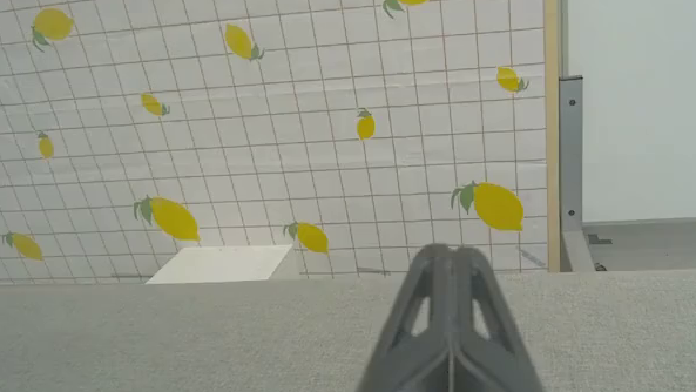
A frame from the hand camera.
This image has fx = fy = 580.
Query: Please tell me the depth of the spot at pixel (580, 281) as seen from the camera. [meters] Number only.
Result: 0.440
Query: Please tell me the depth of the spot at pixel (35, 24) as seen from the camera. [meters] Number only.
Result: 1.044
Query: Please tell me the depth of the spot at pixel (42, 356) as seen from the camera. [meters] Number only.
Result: 0.458
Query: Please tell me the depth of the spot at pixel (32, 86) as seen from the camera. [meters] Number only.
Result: 1.098
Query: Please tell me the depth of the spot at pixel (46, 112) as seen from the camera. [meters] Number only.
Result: 1.115
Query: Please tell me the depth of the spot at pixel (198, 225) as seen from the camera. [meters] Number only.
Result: 1.139
